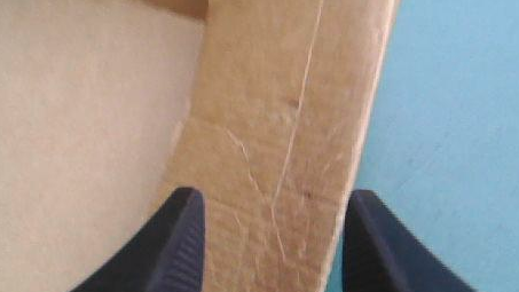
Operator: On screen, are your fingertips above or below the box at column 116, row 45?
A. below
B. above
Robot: A.
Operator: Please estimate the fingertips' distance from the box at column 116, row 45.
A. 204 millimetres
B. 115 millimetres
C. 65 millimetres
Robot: A.
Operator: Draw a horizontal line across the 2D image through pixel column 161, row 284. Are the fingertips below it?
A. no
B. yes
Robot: A.
